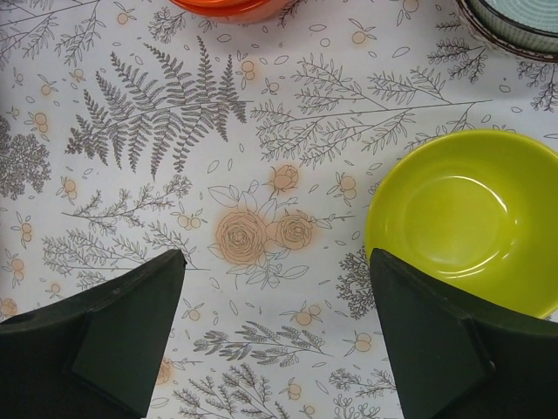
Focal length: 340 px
[request] What's the distance to the point at x=370, y=196 from the camera position?
[reply] 9in
[request] Find how much deeper the point at x=196, y=51 is than the point at x=49, y=379 in this image.
[reply] 7in
[request] From where the camera is, is the point at x=517, y=205 the more distant one compared to the point at x=450, y=397? Reply YES or NO.
[reply] YES
[request] Estimate the real-world distance between the point at x=300, y=311 and the point at x=114, y=335.
[reply] 7in
[request] I'd like the distance from the camera to the point at x=114, y=335.
[reply] 3in
[request] Does the point at x=300, y=311 fall at a range of less than 6.5in from the camera? Reply YES or NO.
[reply] NO
[request] Please compute the straight-line distance between the point at x=517, y=205 and the point at x=370, y=196.
[reply] 3in
